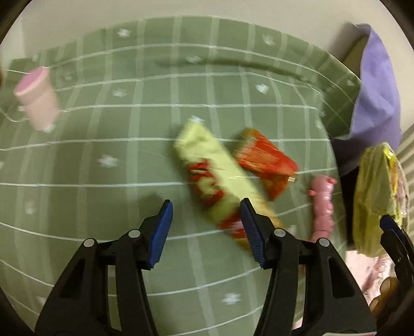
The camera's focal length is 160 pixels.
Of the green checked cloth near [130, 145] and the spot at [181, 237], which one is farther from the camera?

The green checked cloth near [130, 145]

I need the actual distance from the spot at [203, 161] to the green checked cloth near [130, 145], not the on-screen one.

0.080 m

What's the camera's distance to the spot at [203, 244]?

0.130 m

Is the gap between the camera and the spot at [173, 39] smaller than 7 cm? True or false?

False

